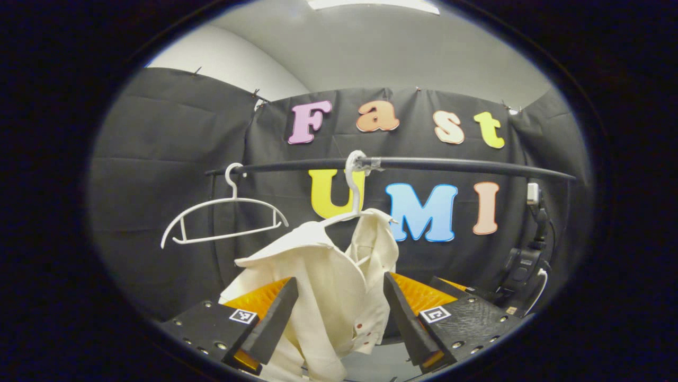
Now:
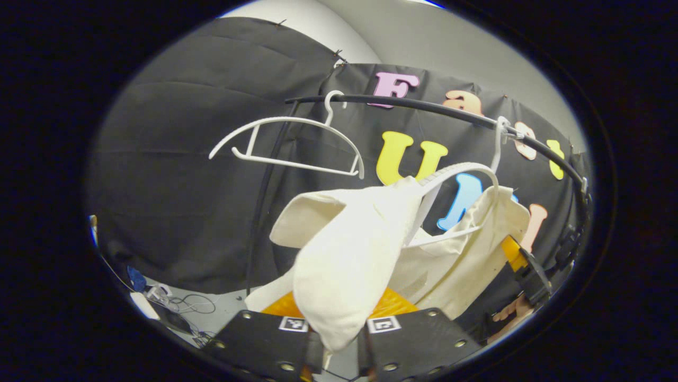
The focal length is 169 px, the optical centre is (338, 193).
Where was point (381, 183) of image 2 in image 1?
[318, 216]
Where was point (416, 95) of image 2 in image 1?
[330, 122]
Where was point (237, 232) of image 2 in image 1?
[217, 288]
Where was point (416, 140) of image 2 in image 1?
[339, 167]
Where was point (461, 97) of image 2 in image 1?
[373, 109]
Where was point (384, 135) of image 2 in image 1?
[310, 172]
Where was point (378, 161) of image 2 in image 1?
[312, 197]
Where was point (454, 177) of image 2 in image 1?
[385, 191]
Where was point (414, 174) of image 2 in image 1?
[346, 200]
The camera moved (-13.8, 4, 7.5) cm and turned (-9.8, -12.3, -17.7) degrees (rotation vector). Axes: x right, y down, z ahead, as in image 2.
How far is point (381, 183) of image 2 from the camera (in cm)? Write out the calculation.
In image 1: (318, 216)
Lens distortion: small
Corrected for the turn = (318, 216) rotated by (9.8, 12.3, 17.7) degrees = (352, 186)
Disparity in x = 352 - 381 = -29 px
Pixels from centre = 352 - 338 = 14 px
Depth = (focal length * move right - pixels from centre * move ahead) / disparity = (169 * (-13.8) - 14 * 7.5) / (-29) = (-2332.2 - 105) / (-29) = -2437.2 / (-29) = 84.0 cm
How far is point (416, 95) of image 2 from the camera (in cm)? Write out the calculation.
In image 1: (330, 122)
Lens distortion: too large to triangulate
Depth ≈ 76.2 cm
